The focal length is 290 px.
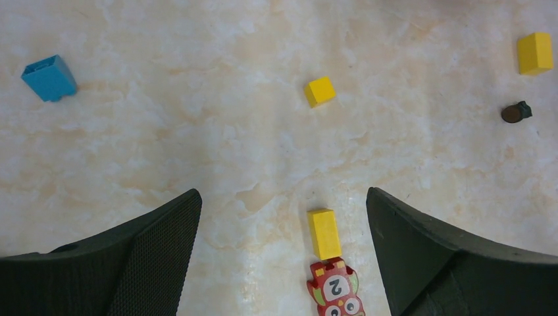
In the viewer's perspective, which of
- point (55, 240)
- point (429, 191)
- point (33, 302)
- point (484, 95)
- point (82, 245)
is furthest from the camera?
point (484, 95)

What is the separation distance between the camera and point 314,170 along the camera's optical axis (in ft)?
1.105

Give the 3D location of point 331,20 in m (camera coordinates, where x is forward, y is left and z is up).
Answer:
(0.359, -0.060, 0.174)

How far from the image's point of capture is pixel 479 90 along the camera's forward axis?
1.266 feet

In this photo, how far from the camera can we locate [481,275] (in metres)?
0.063

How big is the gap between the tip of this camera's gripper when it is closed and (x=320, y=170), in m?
0.194

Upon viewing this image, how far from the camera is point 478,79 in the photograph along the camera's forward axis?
38.7cm

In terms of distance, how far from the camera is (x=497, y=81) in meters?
0.392

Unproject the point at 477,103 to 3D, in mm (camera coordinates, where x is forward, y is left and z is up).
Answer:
(384, -264, 75)

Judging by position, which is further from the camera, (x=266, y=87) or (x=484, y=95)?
(x=484, y=95)

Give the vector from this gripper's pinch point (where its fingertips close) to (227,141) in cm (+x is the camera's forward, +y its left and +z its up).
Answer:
(17.4, 6.4, 3.8)

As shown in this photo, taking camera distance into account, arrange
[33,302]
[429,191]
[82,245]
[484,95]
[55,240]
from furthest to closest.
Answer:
[484,95]
[429,191]
[55,240]
[82,245]
[33,302]

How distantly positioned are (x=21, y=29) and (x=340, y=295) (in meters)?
0.445

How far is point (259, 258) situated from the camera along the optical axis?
1.039 feet

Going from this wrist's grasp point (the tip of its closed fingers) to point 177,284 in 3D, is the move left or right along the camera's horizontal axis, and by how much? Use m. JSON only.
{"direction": "left", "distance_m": 0.043}

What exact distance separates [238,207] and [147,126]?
0.134 m

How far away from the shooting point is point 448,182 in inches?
14.36

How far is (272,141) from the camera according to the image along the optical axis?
33.2 centimetres

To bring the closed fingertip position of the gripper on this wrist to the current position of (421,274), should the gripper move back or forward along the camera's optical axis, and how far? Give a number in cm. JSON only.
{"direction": "back", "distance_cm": 5.9}

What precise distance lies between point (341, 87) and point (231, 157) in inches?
6.31

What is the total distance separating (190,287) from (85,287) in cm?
27.1

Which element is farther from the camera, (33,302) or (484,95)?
(484,95)

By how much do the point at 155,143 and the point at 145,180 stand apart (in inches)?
1.65

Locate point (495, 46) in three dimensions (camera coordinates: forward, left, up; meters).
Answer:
(0.398, -0.299, 0.158)

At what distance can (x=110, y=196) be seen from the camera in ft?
0.976

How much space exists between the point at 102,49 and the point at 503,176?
522 mm
